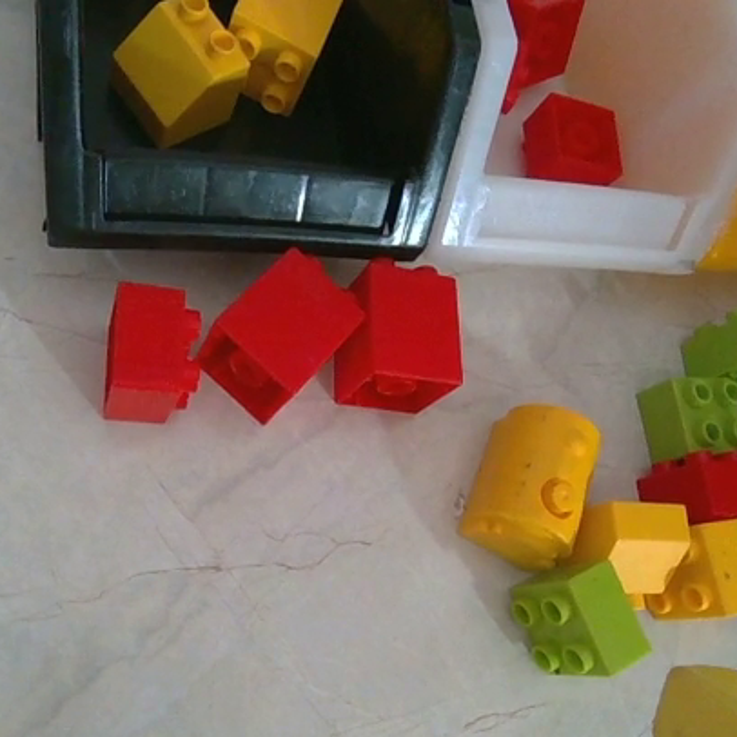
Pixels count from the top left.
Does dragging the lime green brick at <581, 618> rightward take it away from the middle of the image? yes
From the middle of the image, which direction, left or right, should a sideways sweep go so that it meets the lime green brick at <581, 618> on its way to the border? right
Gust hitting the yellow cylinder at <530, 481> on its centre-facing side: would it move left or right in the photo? right
